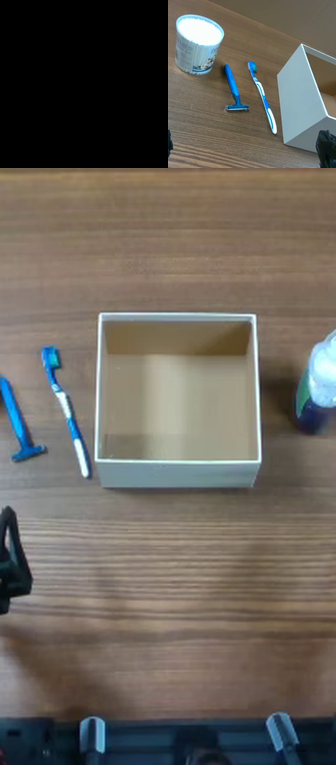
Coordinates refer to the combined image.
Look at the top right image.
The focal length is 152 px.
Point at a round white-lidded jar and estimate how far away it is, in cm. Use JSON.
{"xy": [198, 44], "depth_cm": 23.7}
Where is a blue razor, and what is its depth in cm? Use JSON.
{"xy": [233, 89], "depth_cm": 28.9}
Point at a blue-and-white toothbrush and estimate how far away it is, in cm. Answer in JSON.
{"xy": [262, 96], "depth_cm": 31.3}
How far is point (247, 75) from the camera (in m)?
0.347
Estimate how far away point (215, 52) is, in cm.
26.9
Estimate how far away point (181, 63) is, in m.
0.275
